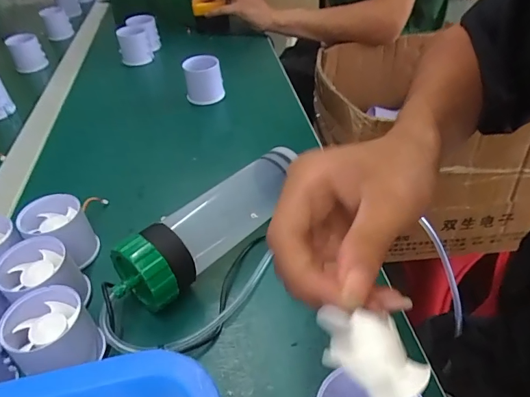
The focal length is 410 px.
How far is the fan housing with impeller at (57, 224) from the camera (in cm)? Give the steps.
Opposite edges: (20, 211), (98, 253)
True size ≈ 7.8 cm
Size in the image = √((98 - 20)² + (253 - 211)²) = 89 px
Distance from the camera = focal length · true size / size in the image = 410 · 7.8 / 89 = 35.9 cm
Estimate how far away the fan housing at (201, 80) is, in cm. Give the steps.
Opposite edges: (199, 54), (207, 105)
True size ≈ 7.4 cm
Size in the image = √((207 - 199)² + (105 - 54)²) = 52 px
Distance from the camera = focal length · true size / size in the image = 410 · 7.4 / 52 = 58.3 cm
